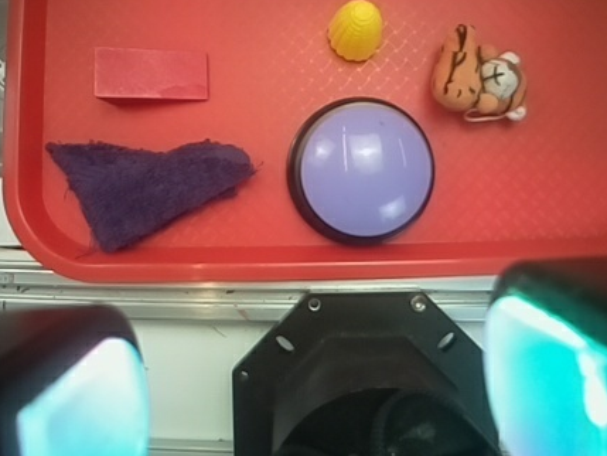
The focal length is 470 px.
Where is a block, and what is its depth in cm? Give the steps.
Location: (150, 75)
Edge pixels: (93, 72), (206, 77)
Size in pixels = √((206 - 93)² + (77 - 72)²) = 113 px
Actual size ≈ 6.4 cm
Depth = focal length · actual size / size in pixels = 470 · 6.4 / 113 = 26.6 cm
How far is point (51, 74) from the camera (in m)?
0.286
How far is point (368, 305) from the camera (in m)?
0.268
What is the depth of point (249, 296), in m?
0.281
